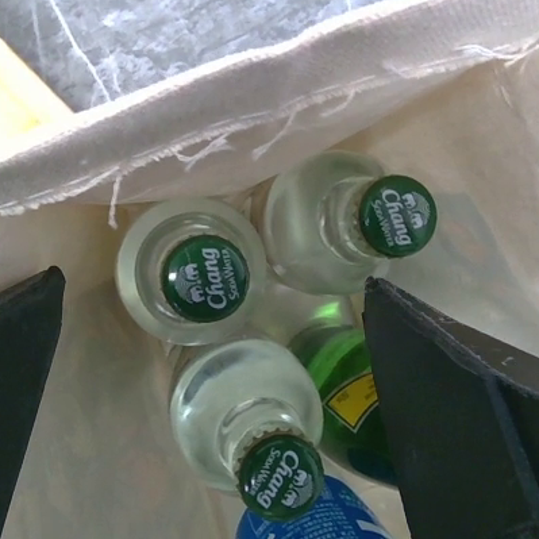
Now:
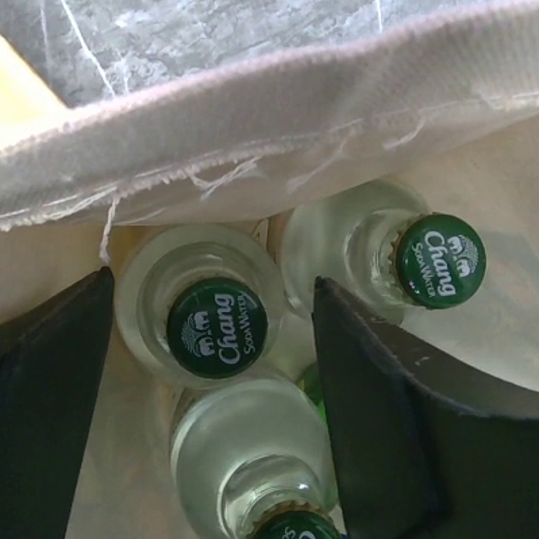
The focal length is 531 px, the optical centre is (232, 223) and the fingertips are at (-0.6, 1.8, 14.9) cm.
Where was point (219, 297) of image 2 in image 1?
[206, 251]
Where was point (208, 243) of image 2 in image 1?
[196, 214]
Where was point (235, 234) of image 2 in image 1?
[220, 205]
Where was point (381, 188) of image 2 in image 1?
[348, 159]
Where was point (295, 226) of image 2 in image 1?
[274, 199]
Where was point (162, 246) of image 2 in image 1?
[156, 216]
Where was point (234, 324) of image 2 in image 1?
[220, 274]
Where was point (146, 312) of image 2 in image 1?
[143, 273]
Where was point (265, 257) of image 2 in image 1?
[248, 225]
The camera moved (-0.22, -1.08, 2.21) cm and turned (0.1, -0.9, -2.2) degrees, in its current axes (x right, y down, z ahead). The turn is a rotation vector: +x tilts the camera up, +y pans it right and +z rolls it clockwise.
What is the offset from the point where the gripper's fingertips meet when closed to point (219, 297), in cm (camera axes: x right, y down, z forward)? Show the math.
In image 1: (206, 251)
Lens distortion: small
Corrected for the turn = (206, 251) rotated by (-0.1, 0.9, 2.2) degrees = (213, 251)
Parallax in y = 251 − 297 = -46 px
Pixels from centre = 251 − 223 = 28 px
Depth = (focal length × move down − pixels from centre × move ahead) ÷ parallax = (531 × (-1.08) − 28 × 2.21) ÷ (-46) = (-573.48 − 61.88) ÷ (-46) = -635.36 ÷ (-46) = 13.8 cm
Right of the camera = (x − centre x) × depth ÷ focal length = (219 − 232) × 13.8 ÷ 531 = -0.3 cm
Down from the camera = (y − centre y) × depth ÷ focal length = (297 − 223) × 13.8 ÷ 531 = 1.9 cm
From the fingertips = (right, down, depth) − fingertips = (-0.3, 1.9, 13.8) − (-0.6, 1.8, 14.9) = (0.3, 0.1, -1.1) cm
Is that point where the fingertips would close? yes
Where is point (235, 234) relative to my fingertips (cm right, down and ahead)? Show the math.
In image 1: (220, 205)
Lens distortion: small
Corrected for the turn = (220, 205) rotated by (-0.1, 0.9, 2.2) degrees = (229, 206)
Parallax in y = 206 − 234 = -28 px
Pixels from centre = 206 − 223 = -17 px
Depth = (focal length × move down − pixels from centre × move ahead) ÷ parallax = (531 × (-1.08) − (-17) × 2.21) ÷ (-28) = (-573.48 − (-37.57)) ÷ (-28) = -535.91 ÷ (-28) = 19.1 cm
Right of the camera = (x − centre x) × depth ÷ focal length = (235 − 232) × 19.1 ÷ 531 = 0.1 cm
Down from the camera = (y − centre y) × depth ÷ focal length = (234 − 223) × 19.1 ÷ 531 = 0.4 cm
From the fingertips = (right, down, depth) − fingertips = (0.1, 0.4, 19.1) − (-0.6, 1.8, 14.9) = (0.7, -1.4, 4.2) cm
Is that point where the fingertips would close? no
